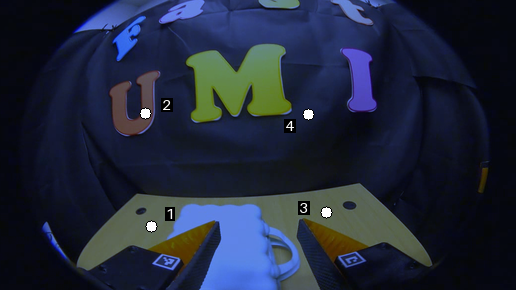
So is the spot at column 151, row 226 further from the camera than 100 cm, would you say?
no
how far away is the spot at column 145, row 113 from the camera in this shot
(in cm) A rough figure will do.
about 50 cm
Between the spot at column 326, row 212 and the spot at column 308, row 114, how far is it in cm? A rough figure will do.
about 39 cm
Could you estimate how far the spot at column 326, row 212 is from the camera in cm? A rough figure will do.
about 46 cm
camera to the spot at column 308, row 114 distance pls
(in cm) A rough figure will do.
about 51 cm
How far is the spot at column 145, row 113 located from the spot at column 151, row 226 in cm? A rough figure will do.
about 49 cm
